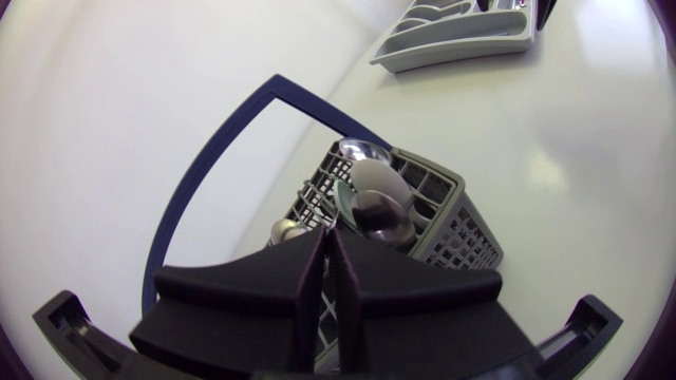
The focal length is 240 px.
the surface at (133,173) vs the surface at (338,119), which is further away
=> the surface at (133,173)
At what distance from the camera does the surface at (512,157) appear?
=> approx. 7.4 in
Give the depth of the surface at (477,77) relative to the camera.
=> approx. 10.9 in
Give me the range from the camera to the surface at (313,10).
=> approx. 27.8 in
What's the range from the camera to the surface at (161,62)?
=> approx. 20.7 in
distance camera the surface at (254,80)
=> approx. 26.1 in
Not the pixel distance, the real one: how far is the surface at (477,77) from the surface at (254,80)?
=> approx. 23.7 in
